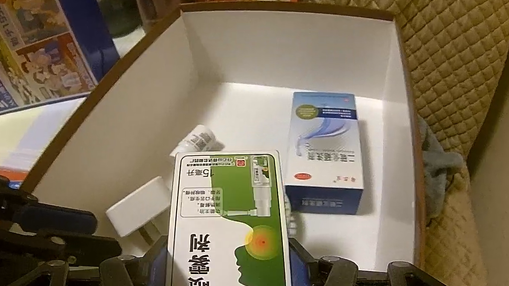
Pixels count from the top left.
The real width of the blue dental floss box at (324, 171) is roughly 0.063m.
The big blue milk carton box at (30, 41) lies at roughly 0.371m from the camera.
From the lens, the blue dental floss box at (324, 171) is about 0.249m away.
